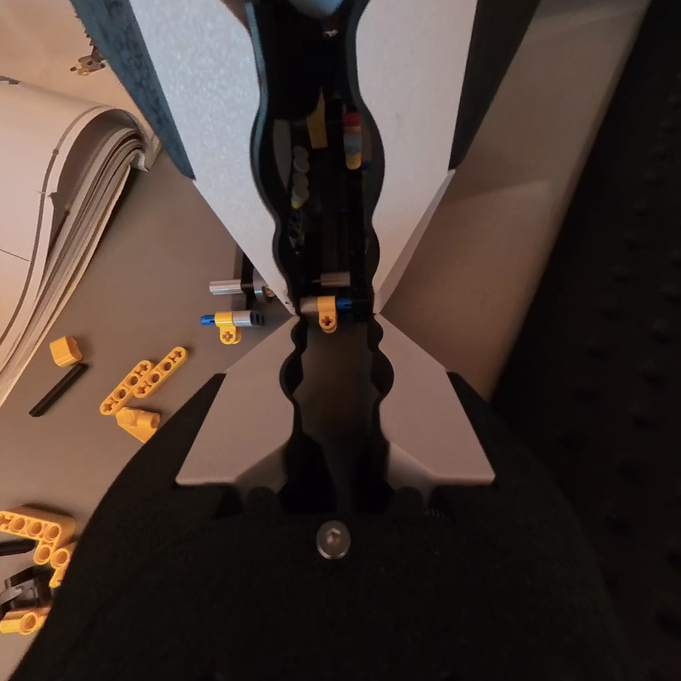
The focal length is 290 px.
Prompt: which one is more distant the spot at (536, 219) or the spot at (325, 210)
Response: spot at (536, 219)

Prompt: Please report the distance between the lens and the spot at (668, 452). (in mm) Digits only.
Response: 118

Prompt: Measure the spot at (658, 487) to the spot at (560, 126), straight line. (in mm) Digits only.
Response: 218

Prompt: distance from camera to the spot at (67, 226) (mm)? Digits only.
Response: 154

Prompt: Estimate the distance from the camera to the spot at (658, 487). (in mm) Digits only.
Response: 114

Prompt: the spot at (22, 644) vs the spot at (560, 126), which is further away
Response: spot at (560, 126)

